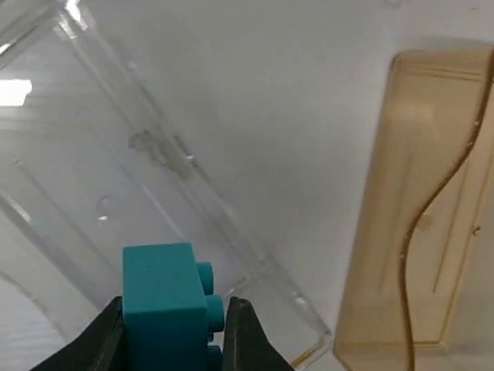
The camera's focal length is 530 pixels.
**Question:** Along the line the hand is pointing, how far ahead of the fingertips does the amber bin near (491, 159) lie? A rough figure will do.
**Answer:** 119 mm

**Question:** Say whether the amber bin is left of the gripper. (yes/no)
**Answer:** No

